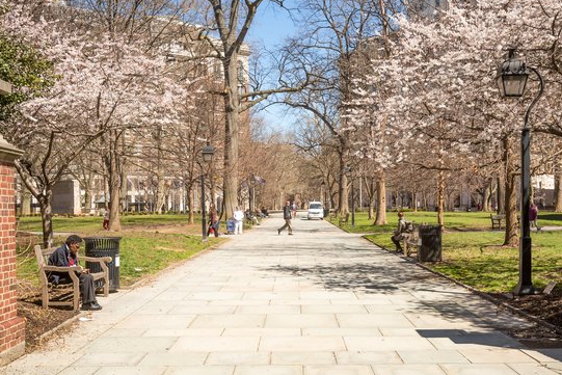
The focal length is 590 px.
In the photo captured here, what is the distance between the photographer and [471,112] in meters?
16.8

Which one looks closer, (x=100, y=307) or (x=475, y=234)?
(x=100, y=307)

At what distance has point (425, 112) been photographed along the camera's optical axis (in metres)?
17.7

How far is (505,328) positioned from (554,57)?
6037 millimetres

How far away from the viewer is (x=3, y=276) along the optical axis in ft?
21.7

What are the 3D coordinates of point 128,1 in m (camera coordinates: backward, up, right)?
(-28.96, 8.96, -7.35)

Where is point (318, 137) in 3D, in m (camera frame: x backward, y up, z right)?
(-57.70, 4.87, 3.69)

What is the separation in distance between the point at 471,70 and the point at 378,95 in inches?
295

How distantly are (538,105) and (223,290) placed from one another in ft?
29.3

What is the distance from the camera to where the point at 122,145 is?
30.1m

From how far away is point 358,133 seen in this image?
3999 centimetres

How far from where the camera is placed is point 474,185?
52.1 m

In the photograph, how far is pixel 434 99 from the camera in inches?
646

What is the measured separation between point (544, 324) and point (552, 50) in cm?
594

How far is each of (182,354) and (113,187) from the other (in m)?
23.7

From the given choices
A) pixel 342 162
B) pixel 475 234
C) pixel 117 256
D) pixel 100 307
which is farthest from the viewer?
pixel 342 162

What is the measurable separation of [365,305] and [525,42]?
7.01 metres

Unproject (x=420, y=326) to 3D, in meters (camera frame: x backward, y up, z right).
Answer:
(-8.34, -2.01, 2.01)

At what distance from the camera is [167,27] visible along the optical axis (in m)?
32.8

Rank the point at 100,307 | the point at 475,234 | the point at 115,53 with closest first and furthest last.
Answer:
1. the point at 100,307
2. the point at 115,53
3. the point at 475,234

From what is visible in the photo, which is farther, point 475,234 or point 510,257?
point 475,234

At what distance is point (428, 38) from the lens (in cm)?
1830

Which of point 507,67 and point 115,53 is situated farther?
point 115,53
